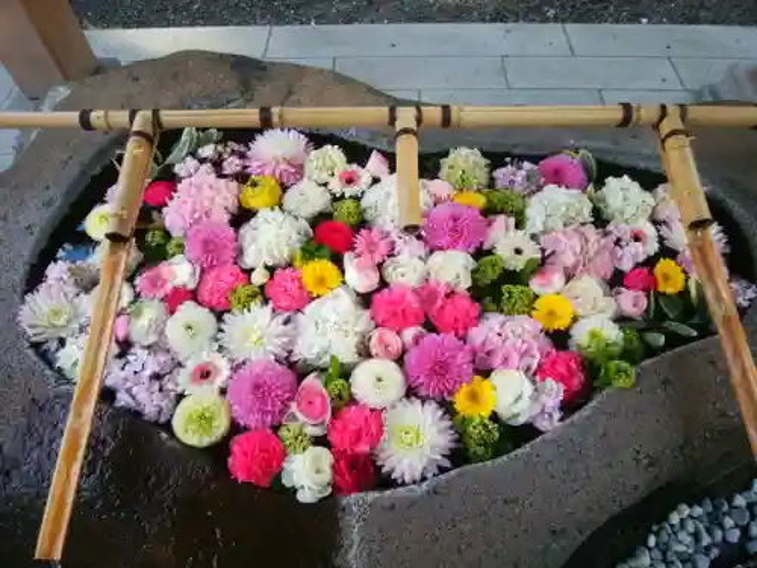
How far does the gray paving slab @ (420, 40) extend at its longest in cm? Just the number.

65

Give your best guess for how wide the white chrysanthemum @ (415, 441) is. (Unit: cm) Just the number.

11

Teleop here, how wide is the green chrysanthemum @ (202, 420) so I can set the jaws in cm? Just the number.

7

